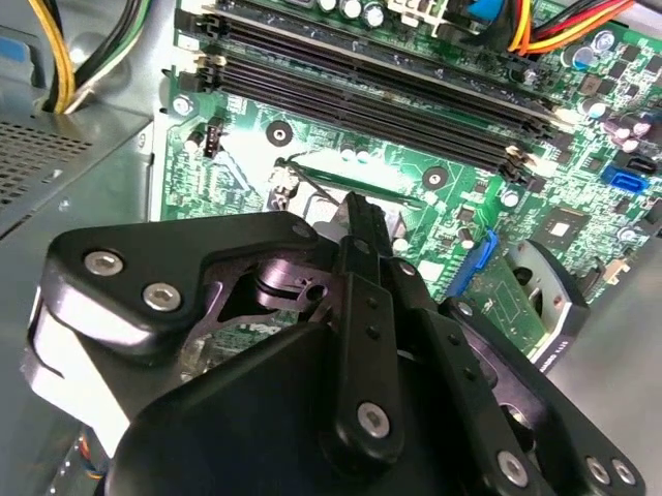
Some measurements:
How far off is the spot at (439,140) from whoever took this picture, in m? 0.180
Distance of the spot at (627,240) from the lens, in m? 0.207
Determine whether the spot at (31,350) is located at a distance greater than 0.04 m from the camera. yep
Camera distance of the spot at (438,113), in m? 0.175
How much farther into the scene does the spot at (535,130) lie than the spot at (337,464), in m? 0.108
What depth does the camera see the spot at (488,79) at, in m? 0.165
